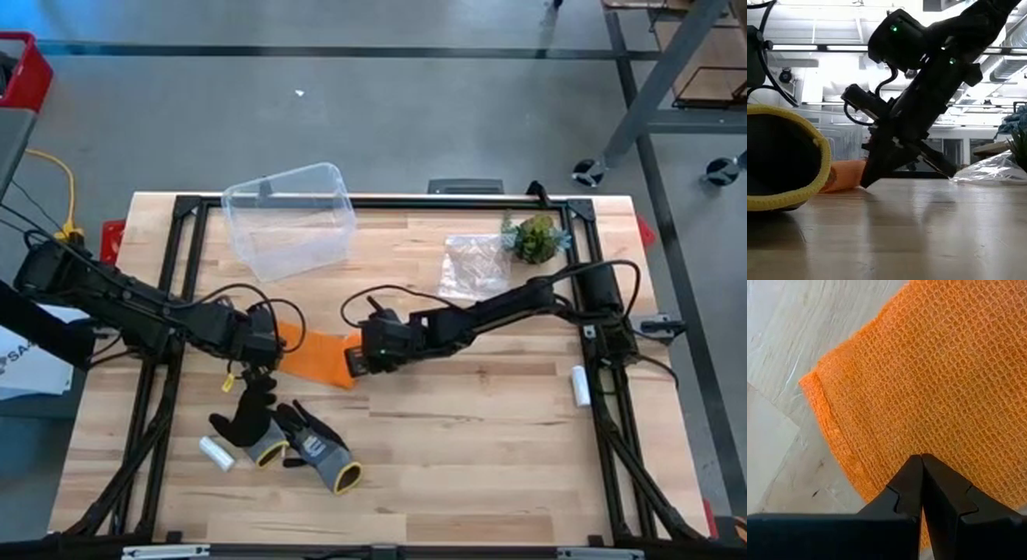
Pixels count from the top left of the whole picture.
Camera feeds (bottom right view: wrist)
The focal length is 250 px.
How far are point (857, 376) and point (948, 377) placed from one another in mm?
42

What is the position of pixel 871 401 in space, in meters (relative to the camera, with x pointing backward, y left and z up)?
(-0.119, 0.007, 0.009)

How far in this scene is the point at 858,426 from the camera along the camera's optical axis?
12.3cm

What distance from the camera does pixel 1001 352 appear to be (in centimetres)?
9.8

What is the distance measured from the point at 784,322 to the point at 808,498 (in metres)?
0.095

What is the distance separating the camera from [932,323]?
105mm

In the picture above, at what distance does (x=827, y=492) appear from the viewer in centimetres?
13.8

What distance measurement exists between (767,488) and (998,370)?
5.55 inches

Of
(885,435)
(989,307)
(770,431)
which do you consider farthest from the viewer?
(770,431)

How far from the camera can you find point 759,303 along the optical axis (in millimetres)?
134

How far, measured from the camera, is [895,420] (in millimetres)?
116

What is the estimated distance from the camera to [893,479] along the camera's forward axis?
0.256 ft

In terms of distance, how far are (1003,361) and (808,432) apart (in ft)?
0.329

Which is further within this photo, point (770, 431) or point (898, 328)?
point (770, 431)

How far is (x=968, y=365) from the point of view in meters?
0.102

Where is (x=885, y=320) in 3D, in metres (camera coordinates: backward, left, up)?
(-0.111, 0.000, 0.044)
